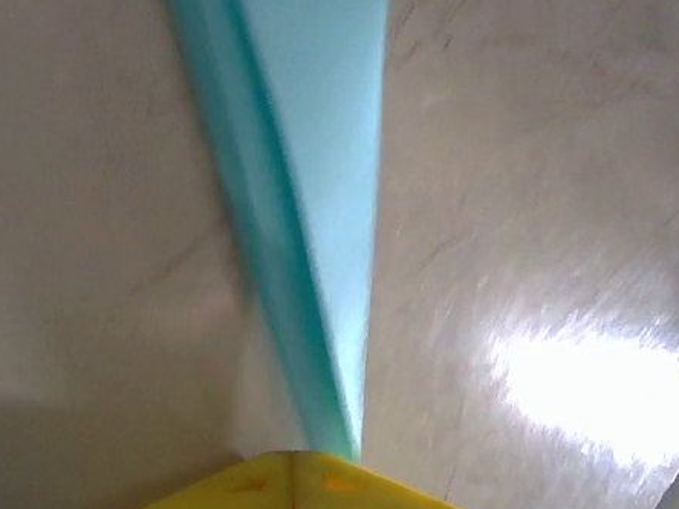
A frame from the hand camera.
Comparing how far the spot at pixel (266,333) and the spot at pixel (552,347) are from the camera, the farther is the spot at pixel (552,347).
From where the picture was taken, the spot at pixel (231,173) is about 3.2 inches away.
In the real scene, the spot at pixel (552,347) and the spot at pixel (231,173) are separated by 3.8 inches, point to point.
